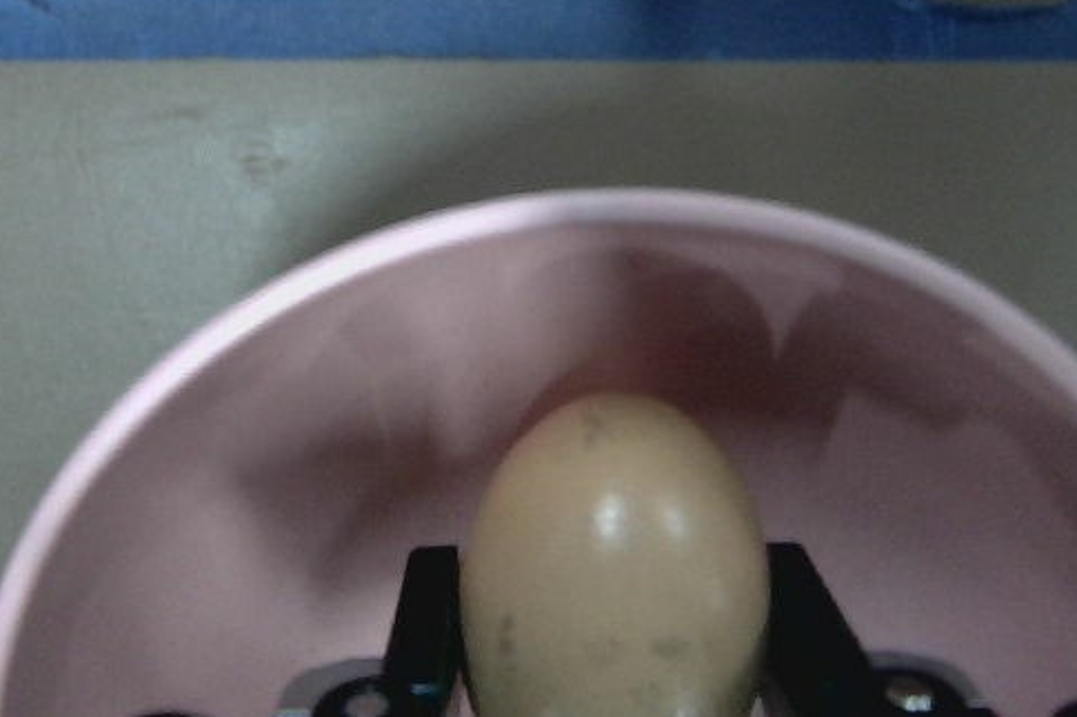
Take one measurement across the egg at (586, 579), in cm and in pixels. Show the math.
True size ≈ 3.8 cm
Endpoints: (460, 579), (767, 579)
Size in pixels = 767 − 460 = 307 px
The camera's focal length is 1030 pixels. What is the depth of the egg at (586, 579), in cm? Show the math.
Distance from the camera = focal length × true size ÷ size in pixels = 1030 × 3.8 ÷ 307 = 12.7 cm
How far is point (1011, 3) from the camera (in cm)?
14.7
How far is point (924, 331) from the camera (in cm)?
14.4
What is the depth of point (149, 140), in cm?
14.9
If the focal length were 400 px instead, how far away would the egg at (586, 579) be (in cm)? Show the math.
Distance from the camera = focal length × true size ÷ size in pixels = 400 × 3.8 ÷ 307 = 5.0 cm
